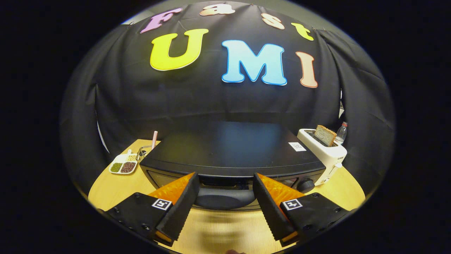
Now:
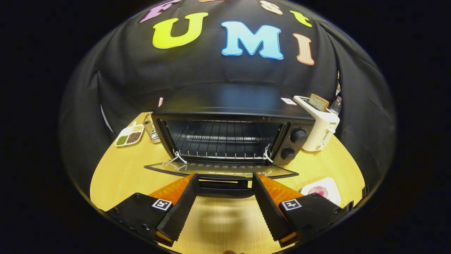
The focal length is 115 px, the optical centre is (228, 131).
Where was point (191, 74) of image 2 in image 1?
[189, 103]
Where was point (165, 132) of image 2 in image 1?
[156, 180]
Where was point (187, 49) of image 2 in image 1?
[186, 73]
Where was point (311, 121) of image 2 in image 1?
[321, 170]
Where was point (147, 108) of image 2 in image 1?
[143, 136]
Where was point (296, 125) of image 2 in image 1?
[304, 177]
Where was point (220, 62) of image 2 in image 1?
[221, 90]
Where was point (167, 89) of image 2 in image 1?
[164, 118]
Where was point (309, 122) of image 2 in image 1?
[319, 172]
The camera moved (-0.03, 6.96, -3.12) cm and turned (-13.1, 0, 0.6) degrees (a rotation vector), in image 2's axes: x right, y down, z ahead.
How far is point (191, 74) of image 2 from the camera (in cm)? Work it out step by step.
Same point in image 1: (189, 103)
Lens distortion: too large to triangulate
Depth ≈ 52.1 cm
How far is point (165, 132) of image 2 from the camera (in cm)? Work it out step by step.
Same point in image 1: (156, 180)
Lens distortion: too large to triangulate
Depth ≈ 23.4 cm
